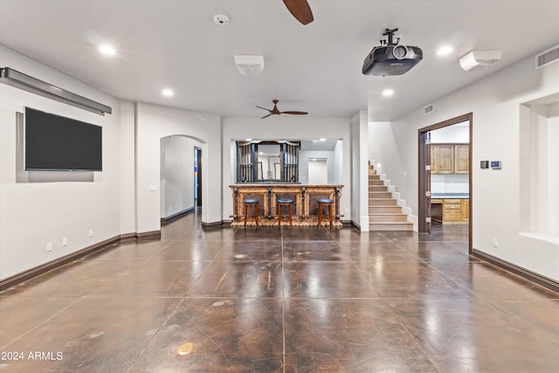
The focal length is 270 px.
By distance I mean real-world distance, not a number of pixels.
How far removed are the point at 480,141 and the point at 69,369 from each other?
587cm

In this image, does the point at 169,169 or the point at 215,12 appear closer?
the point at 215,12

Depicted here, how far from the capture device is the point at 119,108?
575cm

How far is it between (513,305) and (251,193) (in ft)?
19.3

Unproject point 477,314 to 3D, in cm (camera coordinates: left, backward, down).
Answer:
(-196, -271, 127)

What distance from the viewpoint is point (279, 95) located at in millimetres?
5492

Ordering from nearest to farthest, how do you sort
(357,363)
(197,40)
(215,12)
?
(357,363), (215,12), (197,40)

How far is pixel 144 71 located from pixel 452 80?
16.4 ft

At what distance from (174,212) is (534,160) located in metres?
8.82

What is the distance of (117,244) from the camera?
5.55 meters

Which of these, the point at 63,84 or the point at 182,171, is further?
the point at 182,171

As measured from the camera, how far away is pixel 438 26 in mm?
2953

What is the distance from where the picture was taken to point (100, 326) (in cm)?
250

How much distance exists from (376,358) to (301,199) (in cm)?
565

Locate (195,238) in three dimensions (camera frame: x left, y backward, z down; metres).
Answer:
(1.89, -6.14, 1.16)

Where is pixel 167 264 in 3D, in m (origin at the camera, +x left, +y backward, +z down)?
(1.75, -4.27, 1.22)

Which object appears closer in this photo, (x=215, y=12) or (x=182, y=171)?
(x=215, y=12)

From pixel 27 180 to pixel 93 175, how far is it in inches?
52.6

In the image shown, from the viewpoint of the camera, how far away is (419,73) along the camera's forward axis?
4.35 m

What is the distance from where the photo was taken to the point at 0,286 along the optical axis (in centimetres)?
327

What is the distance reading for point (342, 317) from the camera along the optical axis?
265 cm

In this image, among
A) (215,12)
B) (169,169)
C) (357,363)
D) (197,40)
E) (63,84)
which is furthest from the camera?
(169,169)

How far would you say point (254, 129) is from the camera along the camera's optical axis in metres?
7.62
